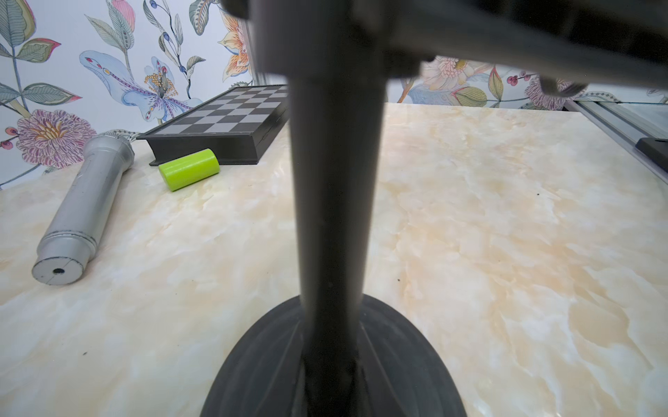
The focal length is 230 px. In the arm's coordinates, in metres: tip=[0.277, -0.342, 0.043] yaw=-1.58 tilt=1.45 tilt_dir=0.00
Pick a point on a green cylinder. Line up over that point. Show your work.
Green cylinder: at (193, 167)
Where the gripper would land: (336, 382)
Offset right in the image ≈ -0.162 m
Offset up in the image ≈ 0.198 m
Image right, in the arm's axes = (cos(yaw), sin(yaw)) = (cos(-1.58), sin(-1.58)) = (-0.009, -1.000)
Image up, in the arm's axes = (-sin(yaw), cos(yaw)) = (1.000, -0.009)
Move = offset right * image right + offset up * image up = -0.162 * (-0.009, -1.000) + 0.198 * (1.000, -0.009) = (0.199, 0.160) m
New position = tip + move = (0.277, -0.342) + (0.199, 0.160) = (0.476, -0.182) m
Length of the move = sqrt(0.199^2 + 0.160^2) = 0.255 m
Lined up already (within 0.02 m)? 0.255 >= 0.02, so no
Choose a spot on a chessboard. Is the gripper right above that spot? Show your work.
Chessboard: at (235, 125)
Where the gripper would land: (336, 382)
Offset right in the image ≈ -0.137 m
Offset up in the image ≈ 0.285 m
Image right, in the arm's axes = (cos(yaw), sin(yaw)) = (cos(-1.58), sin(-1.58)) = (-0.009, -1.000)
Image up, in the arm's axes = (-sin(yaw), cos(yaw)) = (1.000, -0.009)
Move = offset right * image right + offset up * image up = -0.137 * (-0.009, -1.000) + 0.285 * (1.000, -0.009) = (0.286, 0.134) m
New position = tip + move = (0.277, -0.342) + (0.286, 0.134) = (0.563, -0.208) m
Length of the move = sqrt(0.286^2 + 0.134^2) = 0.316 m
Lined up (within 0.02 m)? 0.316 >= 0.02, so no
